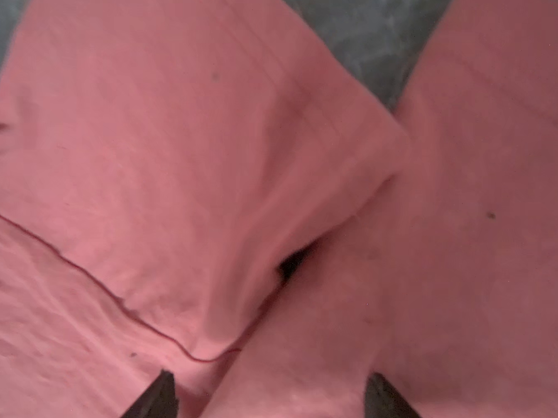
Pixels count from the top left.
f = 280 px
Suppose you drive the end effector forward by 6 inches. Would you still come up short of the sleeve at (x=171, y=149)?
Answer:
Nope.
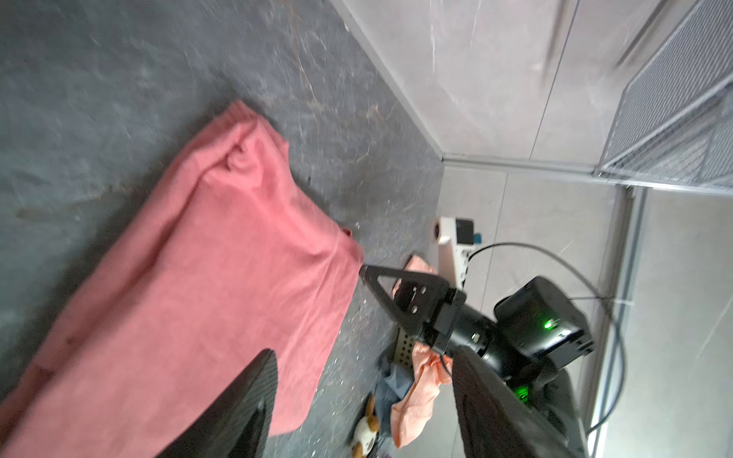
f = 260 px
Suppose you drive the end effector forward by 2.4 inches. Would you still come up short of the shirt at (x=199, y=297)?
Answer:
Yep.
